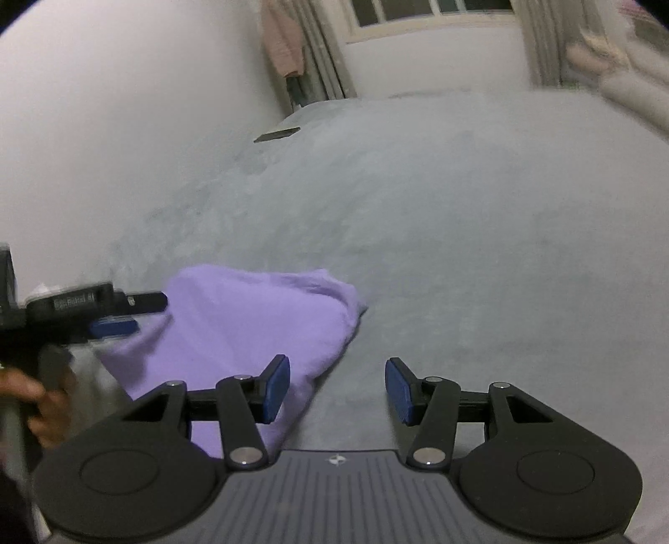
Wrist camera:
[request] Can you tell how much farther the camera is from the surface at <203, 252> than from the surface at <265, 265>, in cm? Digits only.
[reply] 7.9
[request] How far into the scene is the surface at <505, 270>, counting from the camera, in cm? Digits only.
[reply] 21.9
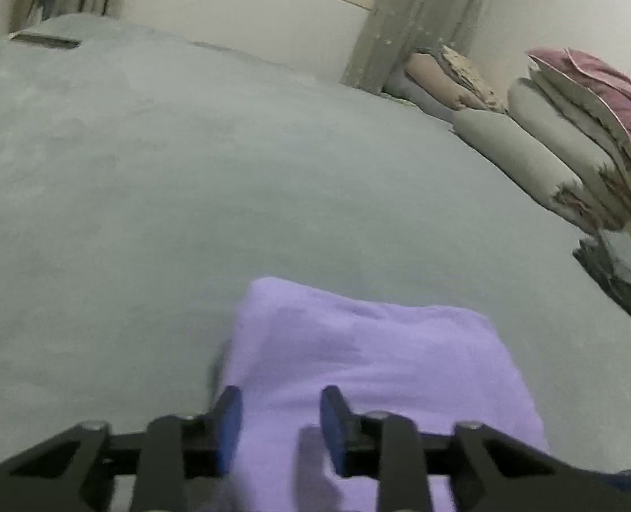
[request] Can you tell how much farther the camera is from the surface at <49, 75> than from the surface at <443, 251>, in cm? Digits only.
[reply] 7.0
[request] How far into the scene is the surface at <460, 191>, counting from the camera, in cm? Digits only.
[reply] 71.6
